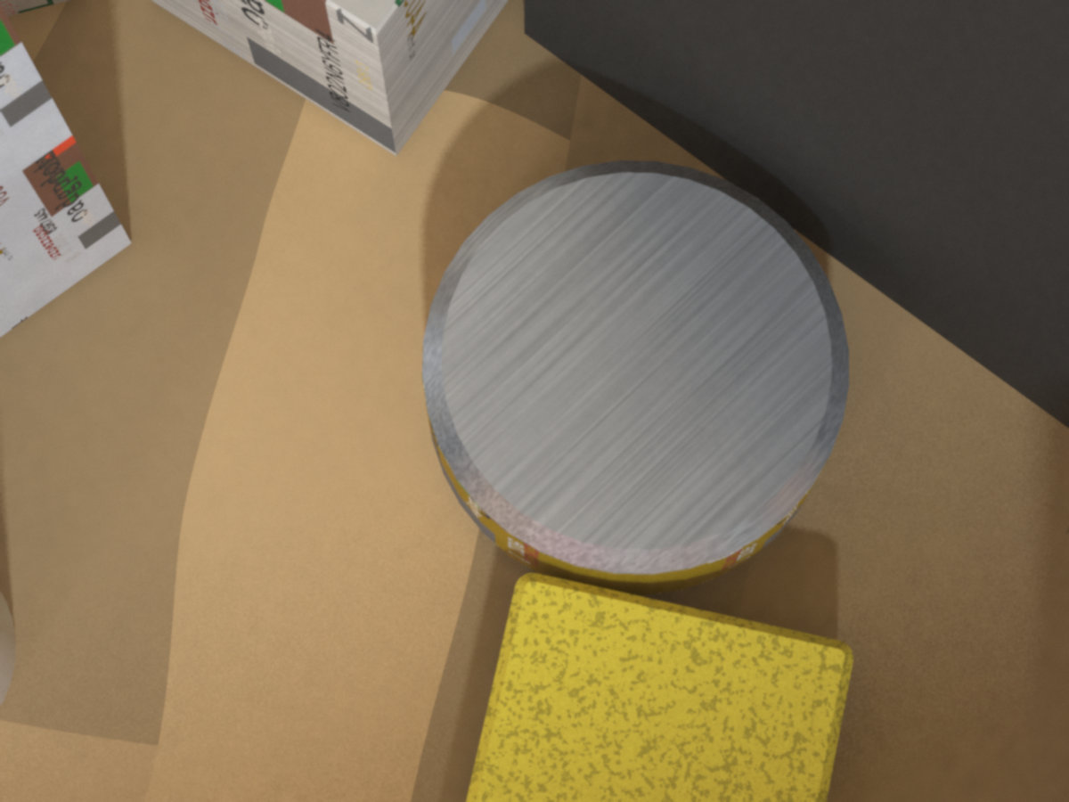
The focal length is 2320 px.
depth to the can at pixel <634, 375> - 0.457m
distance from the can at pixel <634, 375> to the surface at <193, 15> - 0.130m
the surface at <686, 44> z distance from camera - 0.454m
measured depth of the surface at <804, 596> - 0.482m
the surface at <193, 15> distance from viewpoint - 0.503m
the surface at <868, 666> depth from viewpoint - 0.478m
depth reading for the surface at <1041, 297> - 0.441m
